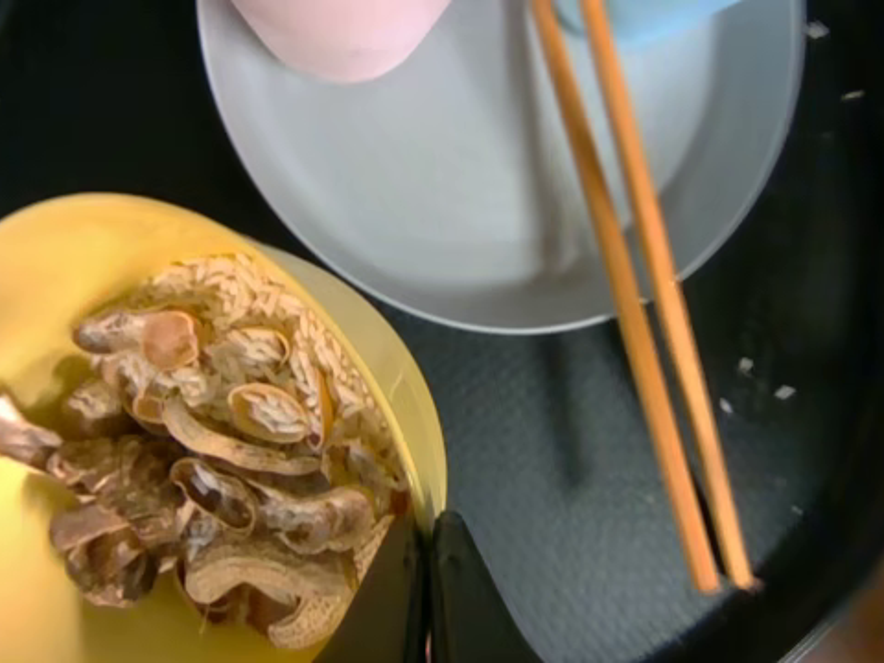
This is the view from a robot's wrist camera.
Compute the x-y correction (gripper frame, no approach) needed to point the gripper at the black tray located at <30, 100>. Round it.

Aligning the claw with the black tray located at <30, 100> in the gripper's frame takes 12 cm left and 6 cm up.

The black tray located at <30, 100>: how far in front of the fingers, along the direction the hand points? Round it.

The black tray located at <30, 100> is 12 cm ahead.

